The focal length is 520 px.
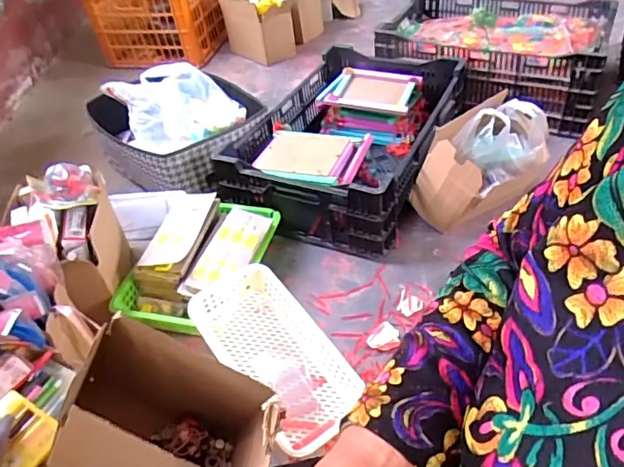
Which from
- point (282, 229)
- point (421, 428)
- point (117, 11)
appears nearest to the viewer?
point (421, 428)

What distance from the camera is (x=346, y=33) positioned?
2.181 meters

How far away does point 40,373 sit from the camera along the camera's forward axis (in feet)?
2.405

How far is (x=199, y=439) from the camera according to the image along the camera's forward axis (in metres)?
0.637

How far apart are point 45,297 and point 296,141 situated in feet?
1.941

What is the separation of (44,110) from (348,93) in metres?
1.150

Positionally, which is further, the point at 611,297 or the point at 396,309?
the point at 396,309

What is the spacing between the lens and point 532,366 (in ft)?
0.729

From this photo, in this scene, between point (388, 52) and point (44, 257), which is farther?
point (388, 52)

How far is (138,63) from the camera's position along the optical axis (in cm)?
212.8

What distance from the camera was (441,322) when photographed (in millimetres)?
332

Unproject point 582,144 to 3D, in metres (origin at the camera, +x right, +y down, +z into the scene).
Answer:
(0.145, -0.048, 0.266)

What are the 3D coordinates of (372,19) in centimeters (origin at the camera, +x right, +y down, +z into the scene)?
(27.3, -96.6, 227.6)

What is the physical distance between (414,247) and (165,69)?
79.0cm

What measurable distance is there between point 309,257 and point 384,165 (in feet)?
1.163

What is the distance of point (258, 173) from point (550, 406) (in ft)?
3.168

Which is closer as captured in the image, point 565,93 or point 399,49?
point 565,93

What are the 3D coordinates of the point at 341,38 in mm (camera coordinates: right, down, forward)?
(132, -847, 2199)

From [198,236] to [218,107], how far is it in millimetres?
447

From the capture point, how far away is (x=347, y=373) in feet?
2.359

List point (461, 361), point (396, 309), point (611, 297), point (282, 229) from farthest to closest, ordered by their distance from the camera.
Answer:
point (282, 229)
point (396, 309)
point (461, 361)
point (611, 297)

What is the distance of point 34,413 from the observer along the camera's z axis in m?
0.652

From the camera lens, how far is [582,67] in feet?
4.013
